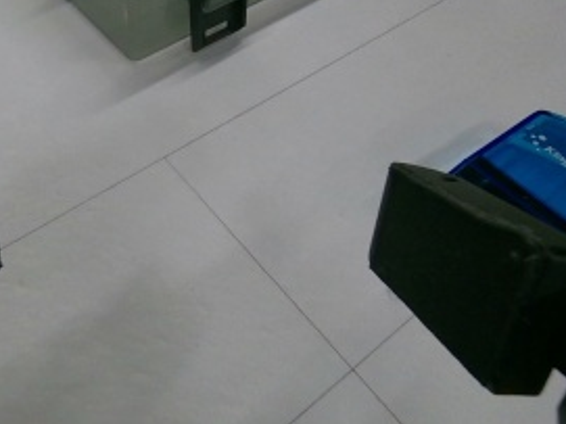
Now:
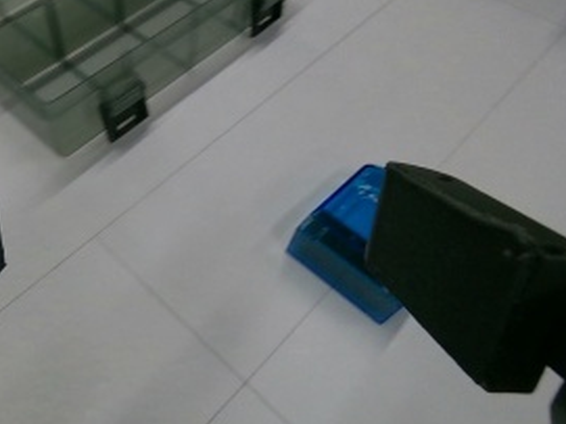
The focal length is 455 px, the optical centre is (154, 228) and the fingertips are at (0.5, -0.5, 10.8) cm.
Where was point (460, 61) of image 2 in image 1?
out of view
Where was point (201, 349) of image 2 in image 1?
[296, 318]
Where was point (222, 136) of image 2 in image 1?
[333, 64]
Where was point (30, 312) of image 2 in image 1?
[73, 237]
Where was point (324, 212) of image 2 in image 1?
[483, 160]
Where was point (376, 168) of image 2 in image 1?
[553, 116]
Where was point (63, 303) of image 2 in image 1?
[117, 233]
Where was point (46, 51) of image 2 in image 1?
out of view
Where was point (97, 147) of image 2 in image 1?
[175, 55]
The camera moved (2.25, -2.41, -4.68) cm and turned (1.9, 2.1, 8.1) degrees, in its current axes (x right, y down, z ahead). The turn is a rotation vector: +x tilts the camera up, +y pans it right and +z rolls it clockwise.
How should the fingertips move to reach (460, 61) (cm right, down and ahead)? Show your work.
Same point in image 1: out of view, so can't triangulate
Estimated depth ~ 26.8 cm
Right of the camera ~ 18.2 cm
Down from the camera ~ -9.9 cm
From the fingertips = (right, down, depth) - fingertips = (18.2, -9.9, 26.8) - (0.5, -0.5, 10.8) = (17.7, -9.4, 16.0) cm
Would closing now pinch that exact spot? no
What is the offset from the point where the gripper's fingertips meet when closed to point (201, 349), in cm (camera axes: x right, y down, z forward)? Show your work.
Same point in image 1: (296, 318)
Lens distortion: small
Without the rotation = (296, 318) rotated by (-1.9, -2.1, -8.1) degrees = (291, 313)
Parallax in x = 291 - 201 = 90 px
Pixels from centre = 291 - 154 = 137 px
Depth = (focal length * move right - pixels from centre * move ahead) / parallax = (455 * 2.25 - 137 * (-4.68)) / 90 = (1023.75 - (-641.16)) / 90 = 1664.91 / 90 = 18.5 cm
Right of the camera = (x - centre x) * depth / focal length = (201 - 154) * 18.5 / 455 = 1.9 cm
Down from the camera = (y - centre y) * depth / focal length = (349 - 228) * 18.5 / 455 = 4.9 cm
From the fingertips = (right, down, depth) - fingertips = (1.9, 4.9, 18.5) - (0.5, -0.5, 10.8) = (1.4, 5.4, 7.7) cm
Would closing now pinch that exact spot? no
